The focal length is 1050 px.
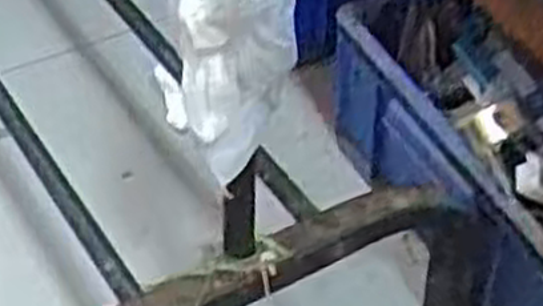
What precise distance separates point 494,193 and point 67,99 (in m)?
0.463

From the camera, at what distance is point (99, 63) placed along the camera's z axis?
105.0cm

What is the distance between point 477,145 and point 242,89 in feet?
0.949

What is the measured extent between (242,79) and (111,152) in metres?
0.480

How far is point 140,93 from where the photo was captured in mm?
1001

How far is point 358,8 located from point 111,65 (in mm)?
287

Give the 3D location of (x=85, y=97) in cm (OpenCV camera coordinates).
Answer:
(-18.2, -5.4, 102.3)

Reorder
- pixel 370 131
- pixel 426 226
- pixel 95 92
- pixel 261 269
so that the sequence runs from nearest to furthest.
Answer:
pixel 261 269 → pixel 426 226 → pixel 370 131 → pixel 95 92

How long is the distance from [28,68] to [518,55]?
0.496 m

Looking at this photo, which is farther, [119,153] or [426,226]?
[119,153]

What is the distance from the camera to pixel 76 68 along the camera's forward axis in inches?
41.45

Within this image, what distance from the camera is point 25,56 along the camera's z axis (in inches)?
42.70

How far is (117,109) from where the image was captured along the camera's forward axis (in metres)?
1.014

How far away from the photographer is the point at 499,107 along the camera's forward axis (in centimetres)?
72.2

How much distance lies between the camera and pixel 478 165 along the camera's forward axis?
2.419 feet

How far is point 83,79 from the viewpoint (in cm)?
104.3

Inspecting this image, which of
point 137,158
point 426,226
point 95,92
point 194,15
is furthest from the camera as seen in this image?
point 95,92

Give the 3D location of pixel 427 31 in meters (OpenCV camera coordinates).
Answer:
(0.124, -0.097, 0.856)

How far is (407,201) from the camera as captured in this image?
0.677m

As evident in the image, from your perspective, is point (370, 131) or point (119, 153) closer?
point (370, 131)

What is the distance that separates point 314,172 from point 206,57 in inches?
21.18

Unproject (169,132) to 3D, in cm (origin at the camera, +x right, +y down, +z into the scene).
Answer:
(-9.3, -1.9, 95.4)

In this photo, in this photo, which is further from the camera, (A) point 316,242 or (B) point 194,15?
(A) point 316,242
